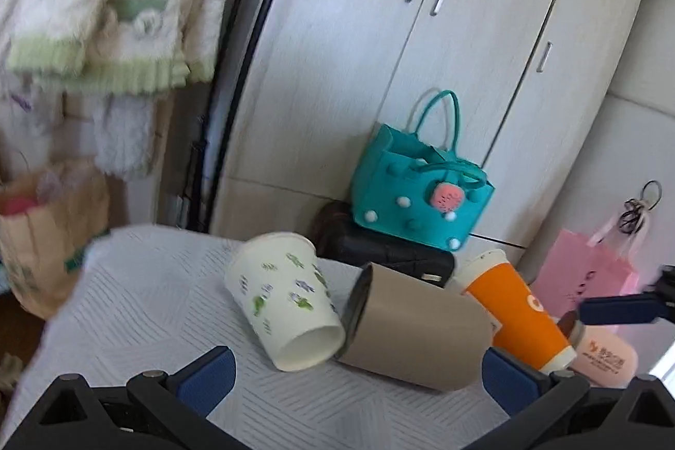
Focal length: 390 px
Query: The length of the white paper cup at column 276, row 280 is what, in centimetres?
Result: The actual length of the white paper cup at column 276, row 280 is close to 9.5cm.
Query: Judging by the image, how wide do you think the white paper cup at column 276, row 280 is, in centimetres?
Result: The real-world width of the white paper cup at column 276, row 280 is close to 5.7cm.
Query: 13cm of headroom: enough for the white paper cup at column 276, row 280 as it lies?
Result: yep
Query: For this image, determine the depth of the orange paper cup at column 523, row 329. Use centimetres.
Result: Along the camera's viewing axis, the orange paper cup at column 523, row 329 is 31.3cm out.
